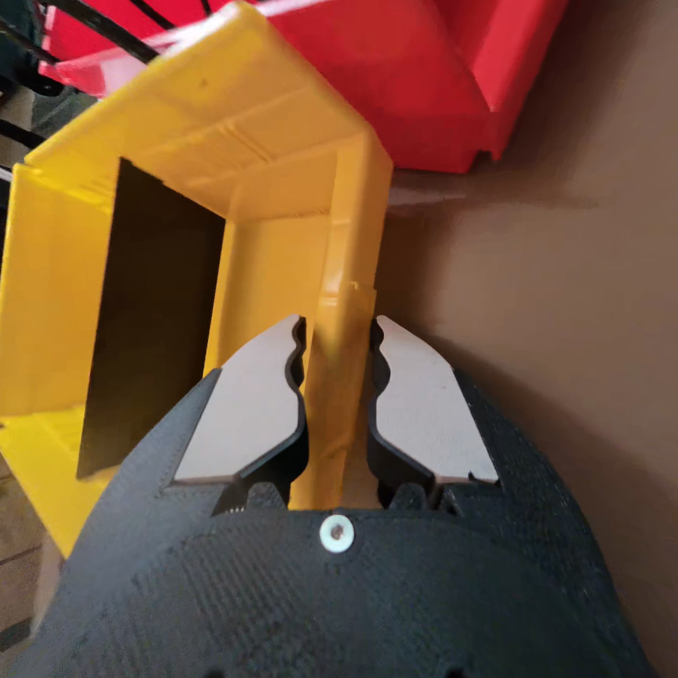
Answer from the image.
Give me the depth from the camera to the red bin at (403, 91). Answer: Somewhere near 10.2 cm.
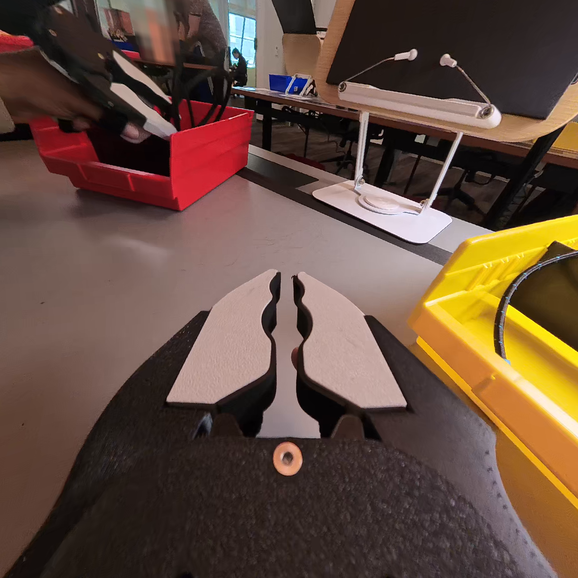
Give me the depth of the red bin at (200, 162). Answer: Somewhere near 36.5 cm.
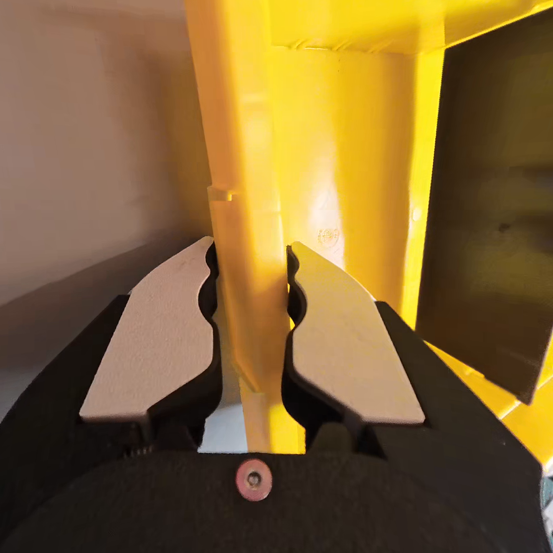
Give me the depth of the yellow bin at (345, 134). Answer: Somewhere near 15.9 cm.
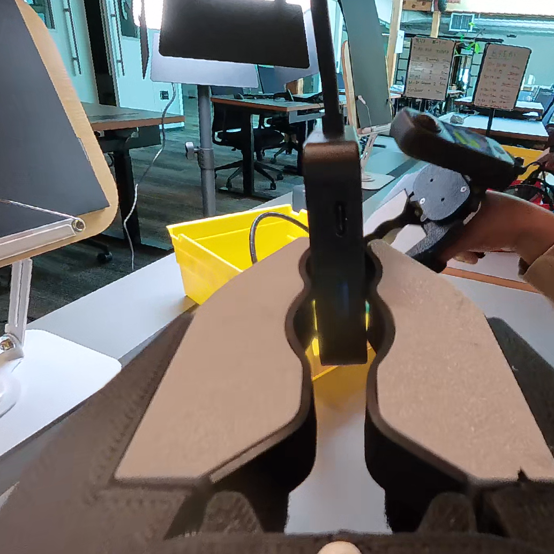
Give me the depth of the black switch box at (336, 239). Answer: Somewhere near 10.4 cm.
